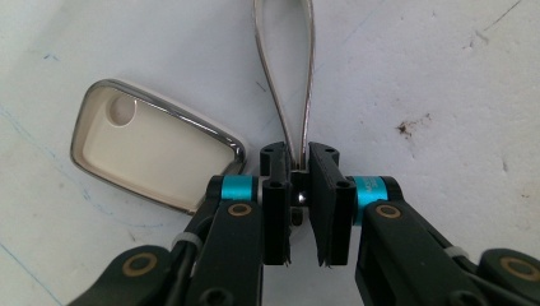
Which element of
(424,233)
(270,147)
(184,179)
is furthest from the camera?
(184,179)

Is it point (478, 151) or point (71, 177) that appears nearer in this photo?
point (478, 151)

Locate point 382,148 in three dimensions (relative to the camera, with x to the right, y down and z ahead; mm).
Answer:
(43, -2, 107)

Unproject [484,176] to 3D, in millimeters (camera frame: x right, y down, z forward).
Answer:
(80, 9, 103)

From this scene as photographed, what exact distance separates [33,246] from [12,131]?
0.056 metres

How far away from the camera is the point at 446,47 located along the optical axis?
0.328ft

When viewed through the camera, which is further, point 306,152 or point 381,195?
point 306,152

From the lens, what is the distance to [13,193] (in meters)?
0.131

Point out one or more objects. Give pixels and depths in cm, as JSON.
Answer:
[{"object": "small dish", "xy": [153, 149], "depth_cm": 11.9}]

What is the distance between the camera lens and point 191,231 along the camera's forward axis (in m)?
0.069

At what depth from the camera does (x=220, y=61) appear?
0.366 ft

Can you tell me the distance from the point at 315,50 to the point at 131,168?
0.093 metres

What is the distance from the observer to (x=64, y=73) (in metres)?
0.121

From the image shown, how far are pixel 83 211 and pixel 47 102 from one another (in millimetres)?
52

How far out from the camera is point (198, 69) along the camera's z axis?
0.113 metres

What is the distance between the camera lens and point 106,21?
116 millimetres

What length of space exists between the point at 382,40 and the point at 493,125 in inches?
2.02

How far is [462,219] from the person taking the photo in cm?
10.6
